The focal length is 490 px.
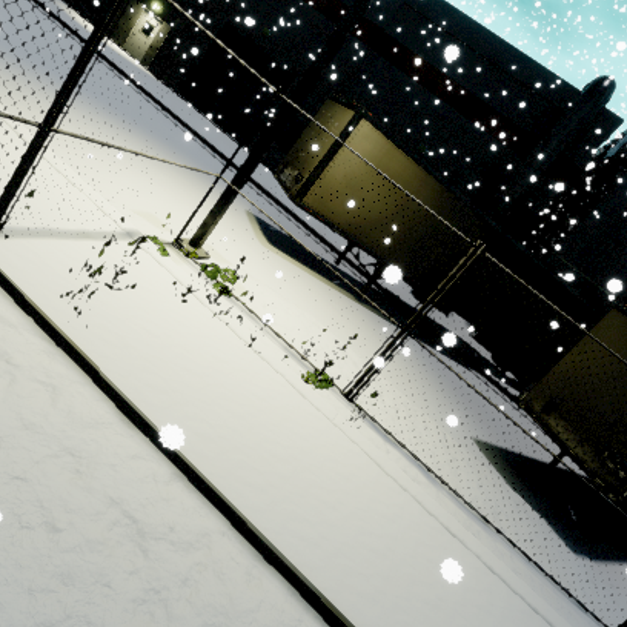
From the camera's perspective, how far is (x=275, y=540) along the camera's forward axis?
412 cm

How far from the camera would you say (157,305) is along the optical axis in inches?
232

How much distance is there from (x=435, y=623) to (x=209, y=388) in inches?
119

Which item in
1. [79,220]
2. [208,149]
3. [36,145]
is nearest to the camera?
[36,145]

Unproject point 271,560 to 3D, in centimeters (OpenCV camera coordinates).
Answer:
(-35, 196, 407)

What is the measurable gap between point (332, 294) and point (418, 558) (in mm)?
8499

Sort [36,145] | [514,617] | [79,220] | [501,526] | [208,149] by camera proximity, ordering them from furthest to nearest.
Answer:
1. [208,149]
2. [501,526]
3. [79,220]
4. [514,617]
5. [36,145]

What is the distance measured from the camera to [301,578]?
13.7ft

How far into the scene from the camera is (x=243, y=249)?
11.1 m

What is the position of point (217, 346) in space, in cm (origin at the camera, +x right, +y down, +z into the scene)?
(-120, 39, 607)

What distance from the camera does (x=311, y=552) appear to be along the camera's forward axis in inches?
169

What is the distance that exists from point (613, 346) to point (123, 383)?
8.92 m

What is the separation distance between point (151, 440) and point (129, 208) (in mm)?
5618

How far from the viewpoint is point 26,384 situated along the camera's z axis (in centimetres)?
385

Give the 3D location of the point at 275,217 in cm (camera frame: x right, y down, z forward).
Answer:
(-132, -334, 1673)

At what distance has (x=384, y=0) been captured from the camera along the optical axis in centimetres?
2244

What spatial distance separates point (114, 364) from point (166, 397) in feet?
1.84

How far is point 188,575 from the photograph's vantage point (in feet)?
11.5

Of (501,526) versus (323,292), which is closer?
(501,526)

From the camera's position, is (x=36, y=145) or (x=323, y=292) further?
(x=323, y=292)

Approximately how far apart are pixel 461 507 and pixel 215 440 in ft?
14.6

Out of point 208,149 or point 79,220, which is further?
point 208,149

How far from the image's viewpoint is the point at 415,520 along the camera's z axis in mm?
5887
